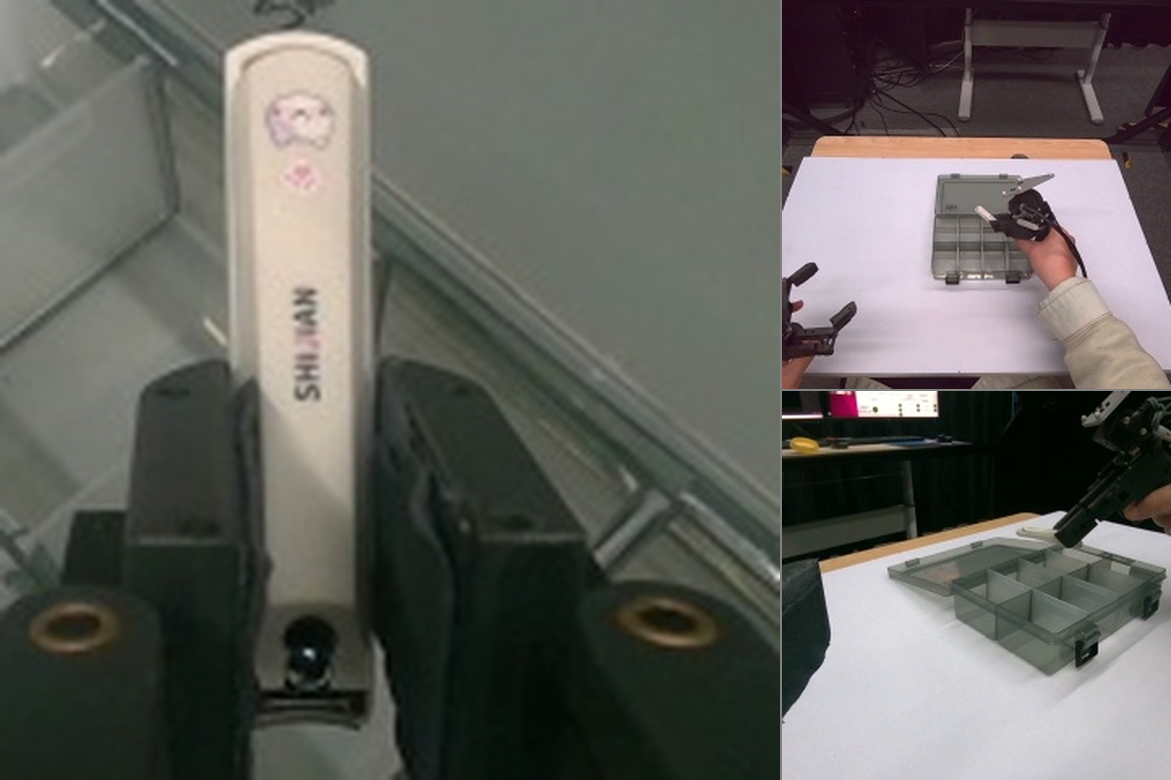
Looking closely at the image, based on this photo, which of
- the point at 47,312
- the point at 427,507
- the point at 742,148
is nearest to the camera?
the point at 427,507

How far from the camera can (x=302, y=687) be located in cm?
9.4

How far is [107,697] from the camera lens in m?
0.061

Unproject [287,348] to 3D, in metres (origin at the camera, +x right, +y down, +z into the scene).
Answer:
(-0.009, -0.004, 0.092)

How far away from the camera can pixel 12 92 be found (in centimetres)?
20.5

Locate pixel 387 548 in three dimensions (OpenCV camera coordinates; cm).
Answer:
(-0.1, 1.3, 9.2)

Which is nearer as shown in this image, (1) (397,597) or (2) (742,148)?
(1) (397,597)

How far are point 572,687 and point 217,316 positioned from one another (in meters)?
0.130

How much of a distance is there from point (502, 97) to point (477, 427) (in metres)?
0.132

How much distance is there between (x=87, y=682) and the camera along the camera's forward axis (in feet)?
0.204

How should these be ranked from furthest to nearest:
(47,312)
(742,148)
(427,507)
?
(742,148)
(47,312)
(427,507)

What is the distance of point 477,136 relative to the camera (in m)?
0.204

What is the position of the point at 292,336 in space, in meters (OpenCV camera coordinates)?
(-0.009, -0.004, 0.092)

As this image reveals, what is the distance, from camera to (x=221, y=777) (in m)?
0.075

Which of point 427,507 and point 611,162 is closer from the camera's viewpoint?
point 427,507

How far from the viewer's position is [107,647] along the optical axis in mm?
65

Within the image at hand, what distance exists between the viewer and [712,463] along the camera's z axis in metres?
0.181

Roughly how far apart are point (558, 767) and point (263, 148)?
0.176ft

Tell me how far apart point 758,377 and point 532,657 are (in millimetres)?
123

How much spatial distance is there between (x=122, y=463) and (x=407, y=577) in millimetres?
101

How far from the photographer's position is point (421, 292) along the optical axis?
0.155m

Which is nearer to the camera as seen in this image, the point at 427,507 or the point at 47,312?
the point at 427,507
